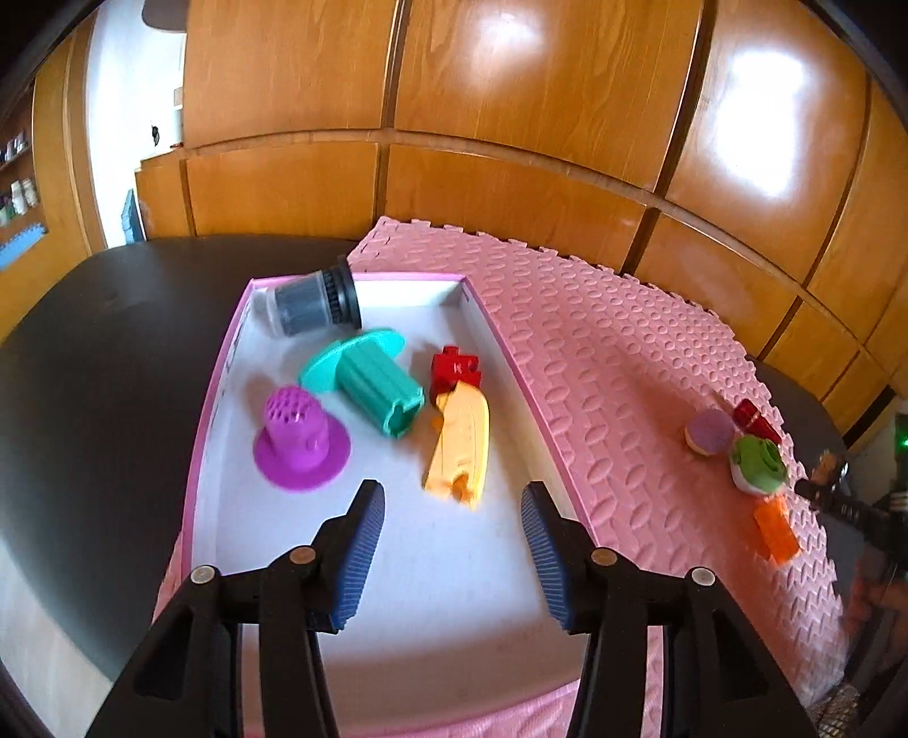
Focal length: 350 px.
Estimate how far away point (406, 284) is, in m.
0.28
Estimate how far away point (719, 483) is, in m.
0.23
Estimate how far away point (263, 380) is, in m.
0.21
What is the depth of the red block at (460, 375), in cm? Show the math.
True size ≈ 3.3 cm
Endpoints: (431, 375), (481, 375)
Size in pixels = 481 - 431 = 50 px
Depth = focal length * true size / size in pixels = 350 * 3.3 / 50 = 23.1 cm
